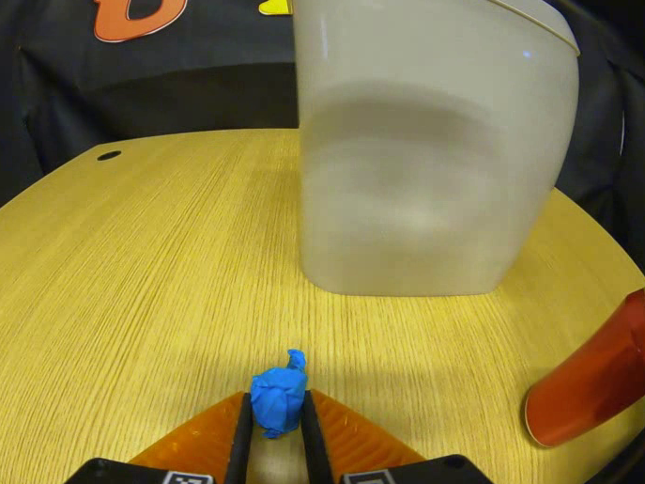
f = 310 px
From the viewpoint of this photo, point (228, 144) is 493 mm away.
The Euclidean distance from point (228, 144) to the white bin near (423, 147) measures 436 mm.
Measured from the camera, the wooden table near (104, 288) is 187 mm away.
As the crow flies, point (165, 204) to the wooden table near (104, 288) is 146 mm.
From point (385, 226) to point (501, 353) it is 130 mm.
The camera sees the white bin near (423, 147) at a depth of 141 mm.
The depth of point (165, 204) is 302 mm.
Depth comparison of point (90, 403) and point (501, 353): the farther is point (501, 353).
